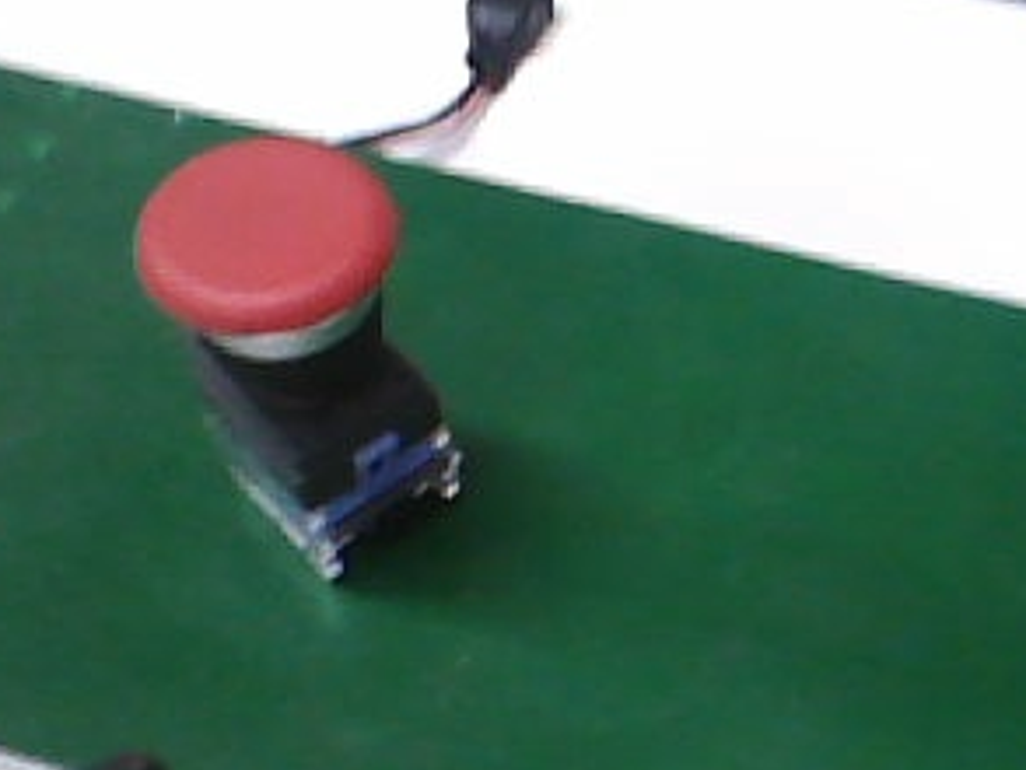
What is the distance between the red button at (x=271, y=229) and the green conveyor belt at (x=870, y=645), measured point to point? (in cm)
12.3 centimetres
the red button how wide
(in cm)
3.8 centimetres
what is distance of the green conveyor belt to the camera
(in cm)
30.1 centimetres
